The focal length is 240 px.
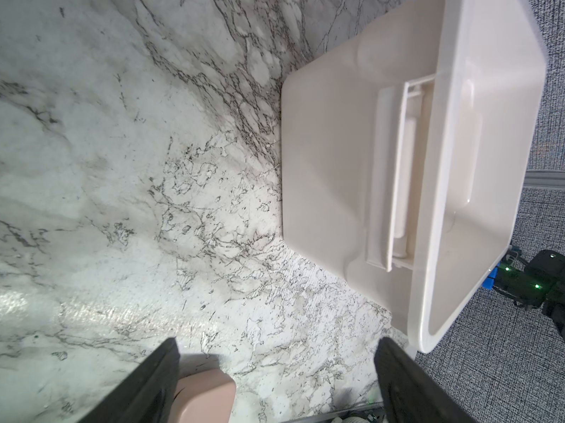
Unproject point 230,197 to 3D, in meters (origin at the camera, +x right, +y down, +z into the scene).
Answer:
(-0.053, -0.013, 0.241)

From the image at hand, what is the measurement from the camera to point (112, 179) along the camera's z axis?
17.5 centimetres

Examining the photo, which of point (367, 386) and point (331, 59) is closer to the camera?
point (331, 59)

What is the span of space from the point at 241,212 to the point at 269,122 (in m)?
0.097

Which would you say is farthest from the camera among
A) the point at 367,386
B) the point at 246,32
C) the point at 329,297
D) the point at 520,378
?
the point at 520,378

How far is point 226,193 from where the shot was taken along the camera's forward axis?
23.8cm

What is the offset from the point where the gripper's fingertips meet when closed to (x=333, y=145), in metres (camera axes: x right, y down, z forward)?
(0.045, -0.104, 0.105)

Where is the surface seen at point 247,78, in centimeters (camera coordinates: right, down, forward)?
(-3.5, -12.2, 23.5)

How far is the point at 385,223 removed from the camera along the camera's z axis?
0.427 feet

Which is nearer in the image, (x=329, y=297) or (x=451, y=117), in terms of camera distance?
(x=451, y=117)

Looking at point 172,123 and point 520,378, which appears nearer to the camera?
point 172,123

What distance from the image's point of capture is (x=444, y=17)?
118 millimetres

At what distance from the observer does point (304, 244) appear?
0.793 feet

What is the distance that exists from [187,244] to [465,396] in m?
0.893

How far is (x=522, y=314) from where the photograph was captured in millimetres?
670

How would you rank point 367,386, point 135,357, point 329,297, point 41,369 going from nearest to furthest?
1. point 41,369
2. point 135,357
3. point 329,297
4. point 367,386

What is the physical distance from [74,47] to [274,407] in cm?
42.6

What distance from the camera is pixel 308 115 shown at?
221 millimetres

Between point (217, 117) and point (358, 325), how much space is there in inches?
16.92

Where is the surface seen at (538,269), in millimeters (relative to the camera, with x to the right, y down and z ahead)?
(587, 125, 557)

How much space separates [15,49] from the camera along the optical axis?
13.7cm

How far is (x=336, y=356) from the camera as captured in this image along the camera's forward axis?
42.5 cm

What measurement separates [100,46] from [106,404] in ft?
0.654

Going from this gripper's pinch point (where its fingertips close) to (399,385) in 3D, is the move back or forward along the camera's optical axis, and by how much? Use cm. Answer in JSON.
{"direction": "back", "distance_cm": 2.2}

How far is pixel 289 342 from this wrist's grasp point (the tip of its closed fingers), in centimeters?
27.2

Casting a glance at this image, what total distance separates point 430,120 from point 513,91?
12.51 inches

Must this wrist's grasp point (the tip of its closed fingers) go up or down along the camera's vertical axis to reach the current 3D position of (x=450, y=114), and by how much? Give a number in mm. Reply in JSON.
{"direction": "up", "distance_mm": 99}
